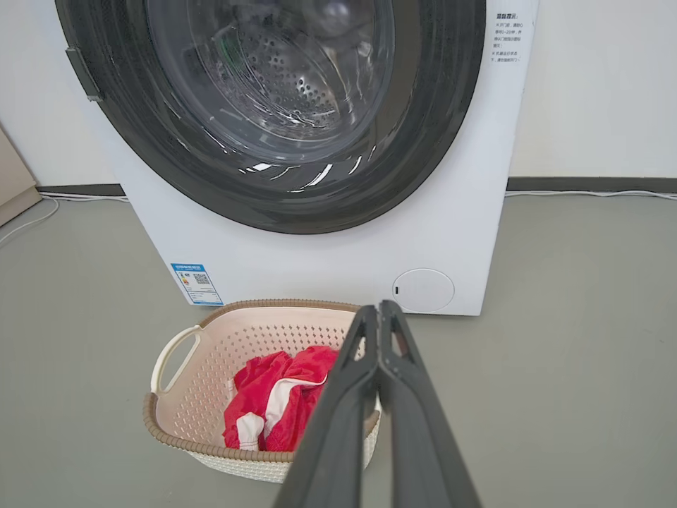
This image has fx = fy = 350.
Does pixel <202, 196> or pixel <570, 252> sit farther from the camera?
pixel <570, 252>
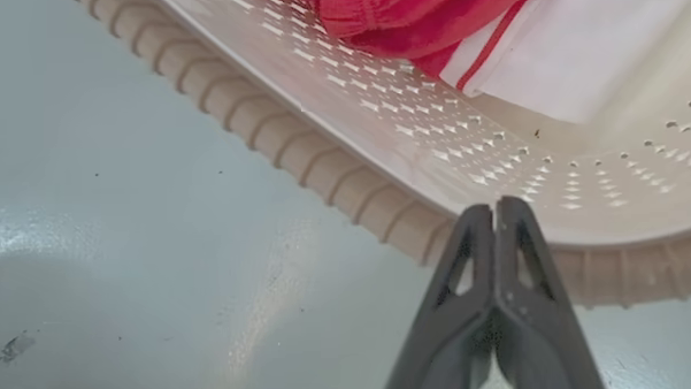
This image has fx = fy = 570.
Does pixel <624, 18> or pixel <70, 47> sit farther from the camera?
pixel <70, 47>
